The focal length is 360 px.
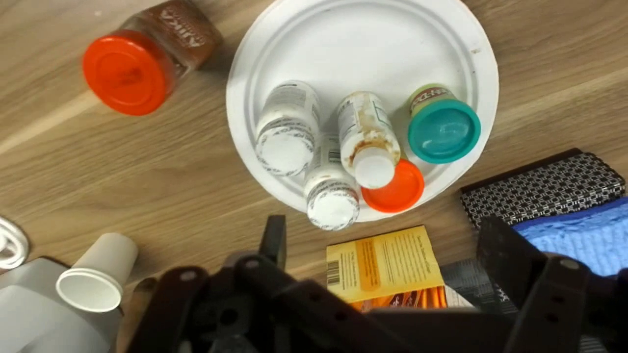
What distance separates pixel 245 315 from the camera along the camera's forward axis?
0.372ft

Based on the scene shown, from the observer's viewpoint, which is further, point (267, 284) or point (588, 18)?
point (588, 18)

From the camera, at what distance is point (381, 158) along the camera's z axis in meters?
0.23

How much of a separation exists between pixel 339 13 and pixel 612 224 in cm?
25.9

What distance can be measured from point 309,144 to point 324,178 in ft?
0.14

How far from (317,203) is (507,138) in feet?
0.62

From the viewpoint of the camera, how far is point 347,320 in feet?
0.27

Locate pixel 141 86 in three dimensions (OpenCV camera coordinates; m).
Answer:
(-0.095, -0.050, 0.195)

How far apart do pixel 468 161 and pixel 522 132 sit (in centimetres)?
5.9

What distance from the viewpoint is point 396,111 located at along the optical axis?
0.31m

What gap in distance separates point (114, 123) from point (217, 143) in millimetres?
93

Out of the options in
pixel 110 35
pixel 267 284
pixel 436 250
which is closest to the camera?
pixel 267 284

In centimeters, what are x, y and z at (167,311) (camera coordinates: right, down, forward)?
(-3.8, 3.4, 9.2)

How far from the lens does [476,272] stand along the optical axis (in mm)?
411

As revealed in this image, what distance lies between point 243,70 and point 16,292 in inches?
14.12

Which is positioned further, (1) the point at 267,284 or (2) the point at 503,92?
(2) the point at 503,92

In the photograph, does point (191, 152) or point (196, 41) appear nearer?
point (196, 41)

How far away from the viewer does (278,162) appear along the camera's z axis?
24.7 cm

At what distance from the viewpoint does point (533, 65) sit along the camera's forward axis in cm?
28.8

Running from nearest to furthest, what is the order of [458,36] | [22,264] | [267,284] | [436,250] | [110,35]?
1. [267,284]
2. [110,35]
3. [458,36]
4. [436,250]
5. [22,264]

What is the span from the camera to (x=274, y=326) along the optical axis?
97 millimetres

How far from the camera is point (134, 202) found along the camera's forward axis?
380 mm

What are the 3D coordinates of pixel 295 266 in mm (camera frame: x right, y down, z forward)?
(-25, 106, 430)
